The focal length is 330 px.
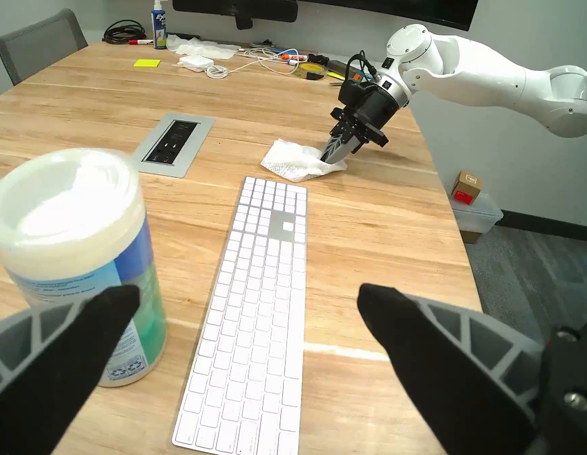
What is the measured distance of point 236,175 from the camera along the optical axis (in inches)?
23.14

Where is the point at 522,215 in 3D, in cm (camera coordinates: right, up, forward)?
(126.0, 5.6, 177.4)

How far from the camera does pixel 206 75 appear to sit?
0.951 metres

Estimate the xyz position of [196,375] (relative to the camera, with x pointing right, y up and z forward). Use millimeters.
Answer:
(-95, -150, 321)

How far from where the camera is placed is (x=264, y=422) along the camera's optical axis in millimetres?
305

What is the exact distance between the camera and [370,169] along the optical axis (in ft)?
2.213

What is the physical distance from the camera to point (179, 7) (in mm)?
1057

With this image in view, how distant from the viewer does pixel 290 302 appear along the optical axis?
408 millimetres

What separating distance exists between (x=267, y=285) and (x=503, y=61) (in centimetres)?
51.5

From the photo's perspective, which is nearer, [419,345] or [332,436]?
[419,345]

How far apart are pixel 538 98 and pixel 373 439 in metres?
0.555

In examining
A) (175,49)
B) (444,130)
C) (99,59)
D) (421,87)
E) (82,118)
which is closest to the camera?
(421,87)

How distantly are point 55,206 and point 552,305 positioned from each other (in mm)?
2027

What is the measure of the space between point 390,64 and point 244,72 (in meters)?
0.605

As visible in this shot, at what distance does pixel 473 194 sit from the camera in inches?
60.82

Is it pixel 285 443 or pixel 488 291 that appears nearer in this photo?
pixel 285 443

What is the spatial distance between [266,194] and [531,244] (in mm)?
1936

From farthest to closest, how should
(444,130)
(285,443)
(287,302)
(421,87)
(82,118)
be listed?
1. (444,130)
2. (82,118)
3. (421,87)
4. (287,302)
5. (285,443)

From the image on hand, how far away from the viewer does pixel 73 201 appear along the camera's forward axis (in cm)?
19.4

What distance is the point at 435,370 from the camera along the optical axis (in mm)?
81

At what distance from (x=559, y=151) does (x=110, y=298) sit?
1.983 m

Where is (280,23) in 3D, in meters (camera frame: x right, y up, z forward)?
(-0.036, 0.801, 1.204)

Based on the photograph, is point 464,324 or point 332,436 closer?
point 464,324
